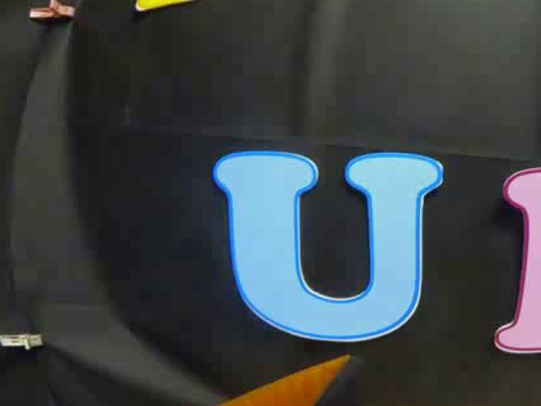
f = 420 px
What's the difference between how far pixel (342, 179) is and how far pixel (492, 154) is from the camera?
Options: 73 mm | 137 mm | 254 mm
73 mm

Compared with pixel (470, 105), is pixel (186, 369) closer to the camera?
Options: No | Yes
No

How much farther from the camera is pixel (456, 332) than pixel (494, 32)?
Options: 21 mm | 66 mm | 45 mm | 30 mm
66 mm

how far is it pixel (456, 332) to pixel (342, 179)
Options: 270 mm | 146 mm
270 mm

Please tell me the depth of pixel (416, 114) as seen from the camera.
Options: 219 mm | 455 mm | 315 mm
455 mm

